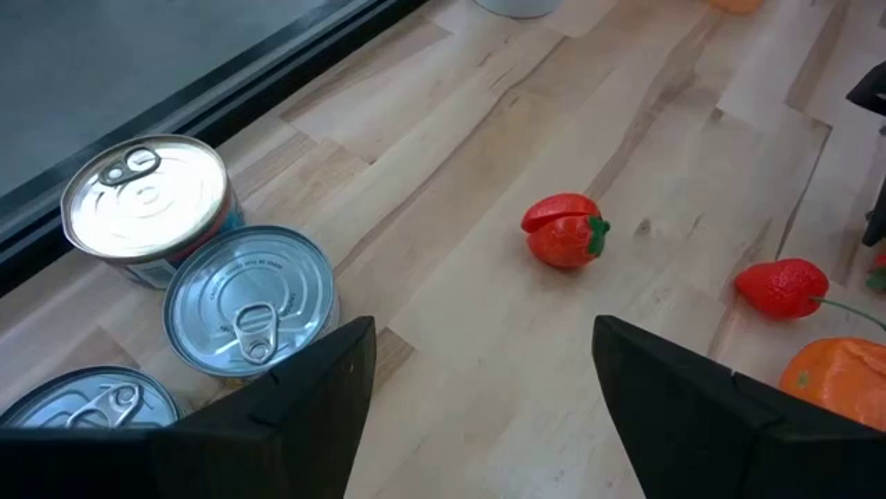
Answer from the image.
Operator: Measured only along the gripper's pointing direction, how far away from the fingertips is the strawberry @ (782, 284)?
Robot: Roughly 0.14 m
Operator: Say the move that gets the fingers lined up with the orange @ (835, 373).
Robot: 0.18 m to the right / 0.07 m down
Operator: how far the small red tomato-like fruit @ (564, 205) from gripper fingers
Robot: Roughly 0.17 m
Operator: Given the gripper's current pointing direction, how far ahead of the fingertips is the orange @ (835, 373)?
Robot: Roughly 0.09 m
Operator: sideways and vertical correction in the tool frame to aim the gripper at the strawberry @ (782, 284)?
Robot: 0.18 m to the right / 0.05 m down
